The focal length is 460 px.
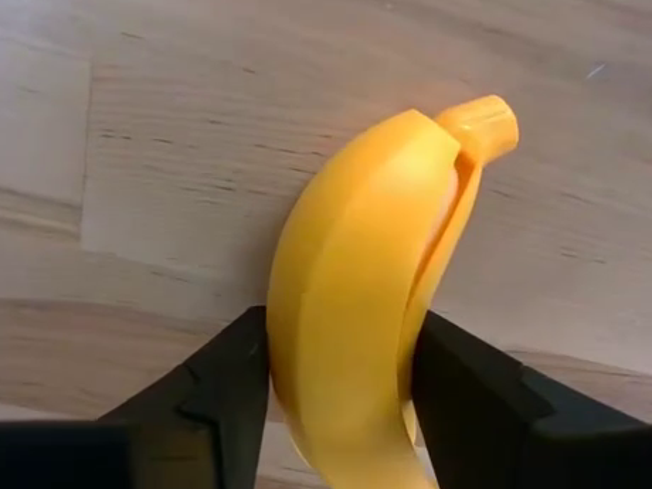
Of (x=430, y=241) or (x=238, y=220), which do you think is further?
(x=238, y=220)

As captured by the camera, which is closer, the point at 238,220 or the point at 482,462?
the point at 482,462

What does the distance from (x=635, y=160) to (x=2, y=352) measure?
0.529ft

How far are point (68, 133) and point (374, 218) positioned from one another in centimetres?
6.6

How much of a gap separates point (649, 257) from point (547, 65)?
57 millimetres

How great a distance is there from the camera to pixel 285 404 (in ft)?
0.288

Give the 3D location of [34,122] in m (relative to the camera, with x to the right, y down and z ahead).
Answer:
(-0.059, -0.025, 0.090)

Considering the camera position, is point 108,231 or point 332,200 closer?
point 332,200

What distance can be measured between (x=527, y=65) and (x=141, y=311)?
103 mm

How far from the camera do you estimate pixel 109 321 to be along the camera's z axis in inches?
4.49

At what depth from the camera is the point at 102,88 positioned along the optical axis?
0.291 ft

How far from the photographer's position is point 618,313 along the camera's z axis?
0.122m

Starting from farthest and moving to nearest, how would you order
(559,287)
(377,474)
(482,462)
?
(559,287)
(377,474)
(482,462)

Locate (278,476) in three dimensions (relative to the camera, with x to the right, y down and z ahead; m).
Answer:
(-0.015, 0.075, 0.146)

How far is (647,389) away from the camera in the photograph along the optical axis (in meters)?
0.136

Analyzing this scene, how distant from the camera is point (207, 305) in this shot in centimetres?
11.4

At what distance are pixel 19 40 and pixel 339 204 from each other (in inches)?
2.71

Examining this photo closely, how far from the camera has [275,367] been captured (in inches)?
3.47

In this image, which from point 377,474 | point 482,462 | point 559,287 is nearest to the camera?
point 482,462

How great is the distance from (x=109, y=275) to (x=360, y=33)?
7.8cm

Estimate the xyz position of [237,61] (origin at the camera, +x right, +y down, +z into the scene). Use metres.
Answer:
(-0.017, -0.035, 0.088)

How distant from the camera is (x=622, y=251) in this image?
0.372ft

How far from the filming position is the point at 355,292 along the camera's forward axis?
0.077m
